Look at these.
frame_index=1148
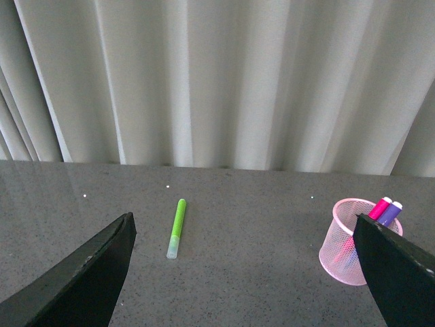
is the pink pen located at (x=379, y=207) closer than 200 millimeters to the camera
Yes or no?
No
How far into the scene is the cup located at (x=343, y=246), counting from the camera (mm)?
379 millimeters.
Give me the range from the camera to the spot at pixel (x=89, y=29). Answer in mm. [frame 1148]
Roughly 517 millimeters.
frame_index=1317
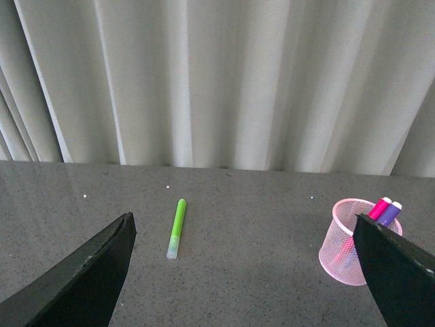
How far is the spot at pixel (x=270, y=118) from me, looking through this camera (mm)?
Maybe 586 millimeters.
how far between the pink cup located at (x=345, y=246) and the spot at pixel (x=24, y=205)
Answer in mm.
Straight line: 568 millimeters.
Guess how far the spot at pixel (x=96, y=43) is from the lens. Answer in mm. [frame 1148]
It's roughly 527 millimeters from the lens.
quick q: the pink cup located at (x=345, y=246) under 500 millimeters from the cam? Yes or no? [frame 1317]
Yes
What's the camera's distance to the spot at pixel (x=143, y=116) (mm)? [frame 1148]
Looks like 609 millimeters.
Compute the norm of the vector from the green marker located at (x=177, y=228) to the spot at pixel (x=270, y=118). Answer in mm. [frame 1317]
My estimate is 304 millimeters.
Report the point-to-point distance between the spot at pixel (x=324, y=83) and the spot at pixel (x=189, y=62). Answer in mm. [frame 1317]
roughly 279 millimeters
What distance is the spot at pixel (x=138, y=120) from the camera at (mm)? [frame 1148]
About 609 millimeters.
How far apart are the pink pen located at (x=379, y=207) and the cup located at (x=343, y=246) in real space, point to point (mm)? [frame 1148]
73 millimeters or so.
